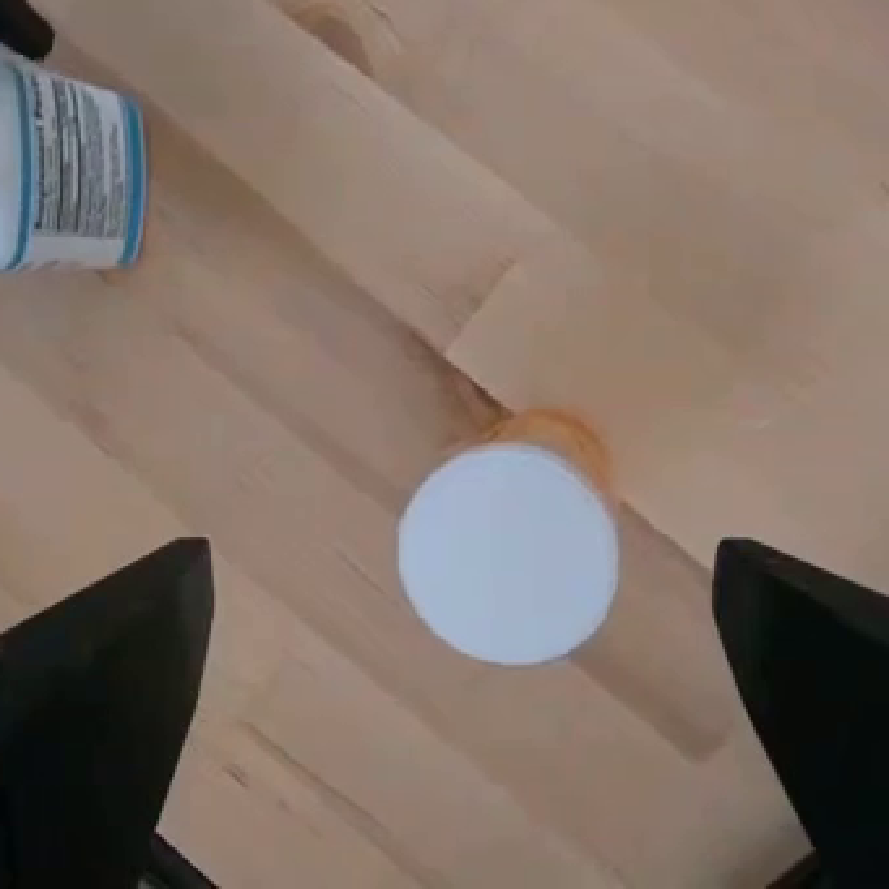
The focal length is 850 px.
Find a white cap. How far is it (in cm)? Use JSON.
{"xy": [509, 551], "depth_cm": 16.8}
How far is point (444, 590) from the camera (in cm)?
17.3
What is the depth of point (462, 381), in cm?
23.2
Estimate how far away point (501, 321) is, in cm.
22.6
